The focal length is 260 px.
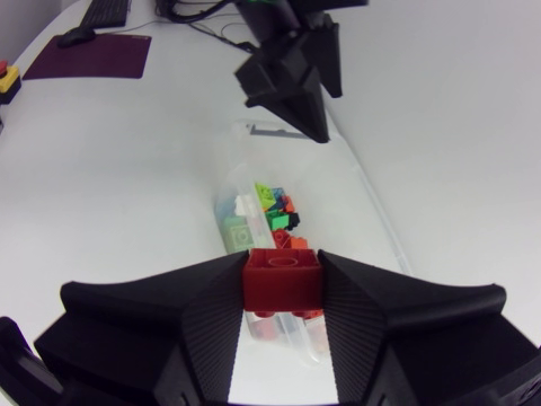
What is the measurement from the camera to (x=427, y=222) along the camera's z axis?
499 mm

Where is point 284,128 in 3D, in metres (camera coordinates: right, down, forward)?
(0.018, -0.101, 0.334)

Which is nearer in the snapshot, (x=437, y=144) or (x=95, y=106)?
(x=95, y=106)

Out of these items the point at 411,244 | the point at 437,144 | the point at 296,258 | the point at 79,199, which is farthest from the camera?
the point at 411,244

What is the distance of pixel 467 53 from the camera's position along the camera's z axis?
0.358m

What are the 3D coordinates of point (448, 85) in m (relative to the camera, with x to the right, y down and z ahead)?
(0.388, -0.257, 0.421)

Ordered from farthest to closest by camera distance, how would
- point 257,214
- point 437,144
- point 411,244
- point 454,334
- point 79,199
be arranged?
point 411,244, point 437,144, point 79,199, point 257,214, point 454,334

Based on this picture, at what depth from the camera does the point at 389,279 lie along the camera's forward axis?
6.1 centimetres

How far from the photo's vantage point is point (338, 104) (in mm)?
747

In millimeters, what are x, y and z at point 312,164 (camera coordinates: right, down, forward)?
(70, -64, 418)

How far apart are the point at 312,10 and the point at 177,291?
0.592 ft

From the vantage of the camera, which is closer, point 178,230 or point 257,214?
point 257,214

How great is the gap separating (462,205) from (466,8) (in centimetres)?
46.1

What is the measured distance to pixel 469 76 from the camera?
1.209 feet

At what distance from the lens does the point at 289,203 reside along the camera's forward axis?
44.9 centimetres

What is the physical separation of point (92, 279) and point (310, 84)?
0.353m

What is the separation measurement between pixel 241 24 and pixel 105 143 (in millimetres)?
861

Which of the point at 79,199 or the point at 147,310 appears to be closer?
the point at 147,310

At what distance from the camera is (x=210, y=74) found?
0.618 m

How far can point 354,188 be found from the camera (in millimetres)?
601

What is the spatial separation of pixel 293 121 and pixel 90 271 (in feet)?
1.072

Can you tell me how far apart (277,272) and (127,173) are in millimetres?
387

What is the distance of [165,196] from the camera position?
15.60 inches
